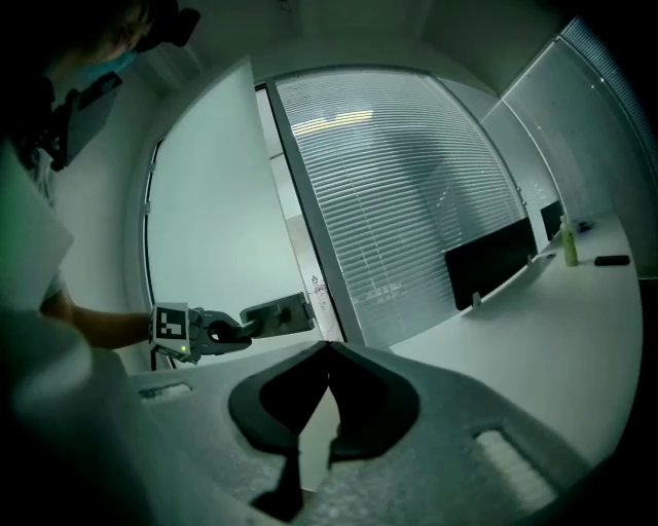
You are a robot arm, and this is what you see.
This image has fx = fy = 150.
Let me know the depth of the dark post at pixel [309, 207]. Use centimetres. Somewhere near 51.3 cm.
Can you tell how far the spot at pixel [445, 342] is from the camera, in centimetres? 37.2 cm.
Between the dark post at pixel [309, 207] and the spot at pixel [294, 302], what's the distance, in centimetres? They're about 36.1 cm apart.
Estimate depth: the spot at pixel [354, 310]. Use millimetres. Around 493 mm.
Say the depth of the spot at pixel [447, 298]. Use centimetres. It's about 50.3 cm away.
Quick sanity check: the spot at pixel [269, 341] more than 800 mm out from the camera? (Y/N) N
